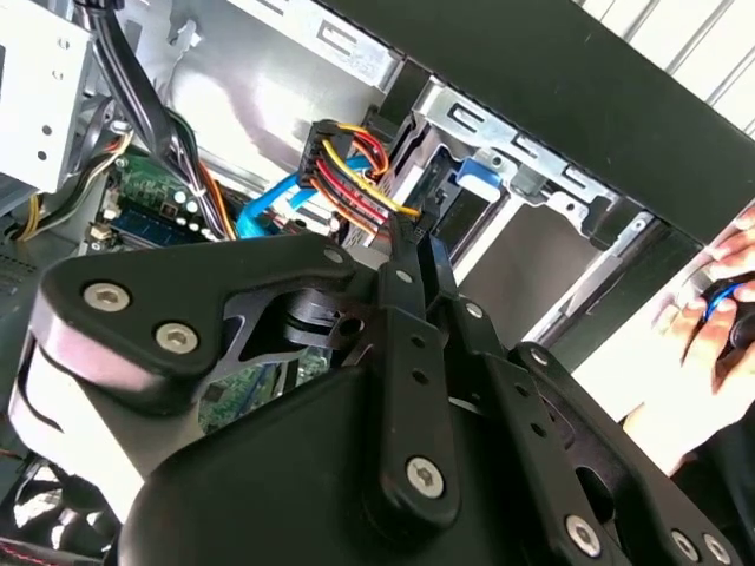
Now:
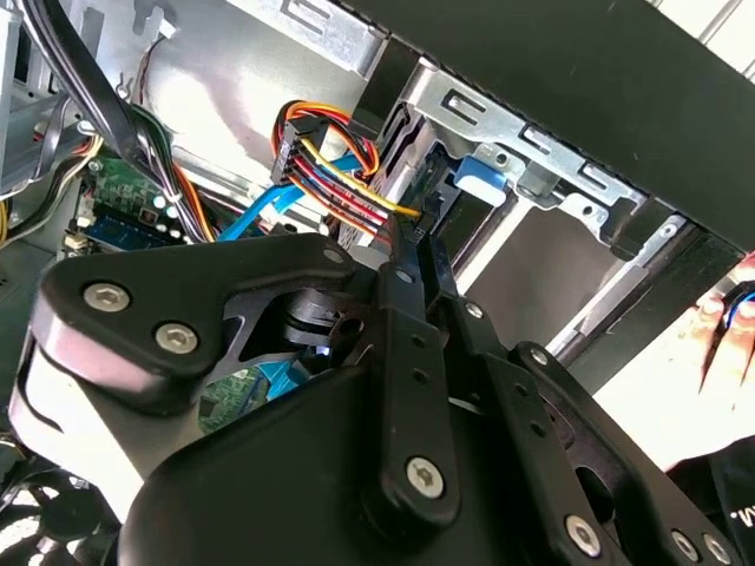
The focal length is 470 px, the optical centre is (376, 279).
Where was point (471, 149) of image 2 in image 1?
[471, 152]
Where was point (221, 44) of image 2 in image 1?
[241, 52]
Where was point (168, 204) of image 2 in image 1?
[188, 199]
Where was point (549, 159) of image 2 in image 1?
[537, 163]
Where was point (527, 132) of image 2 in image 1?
[519, 139]
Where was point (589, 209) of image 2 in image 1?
[571, 206]
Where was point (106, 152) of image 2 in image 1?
[133, 150]
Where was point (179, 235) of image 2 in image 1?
[198, 228]
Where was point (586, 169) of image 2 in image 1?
[569, 171]
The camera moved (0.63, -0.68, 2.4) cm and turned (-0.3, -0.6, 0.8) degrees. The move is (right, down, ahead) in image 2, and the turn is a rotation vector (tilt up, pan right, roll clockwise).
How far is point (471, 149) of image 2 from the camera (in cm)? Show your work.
In image 1: (471, 152)
Lens distortion: small
Corrected for the turn = (471, 152) rotated by (0.3, 0.6, -0.8) degrees = (474, 148)
Shift in x = 474 - 471 = 3 px, too small to triangulate
Estimated depth ≈ 14.3 cm
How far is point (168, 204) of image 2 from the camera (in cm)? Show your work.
In image 1: (188, 199)
Lens distortion: small
Corrected for the turn = (188, 199) rotated by (0.3, 0.6, -0.8) degrees = (192, 199)
Shift in x = 192 - 168 = 24 px
Pixels from centre = 192 - 376 = -184 px
Depth = (focal length × move right - pixels from centre × move ahead) / shift = (470 × 0.63 - (-184) × 2.4) / 24 = (296.1 - (-441.6)) / 24 = 737.7 / 24 = 30.7 cm
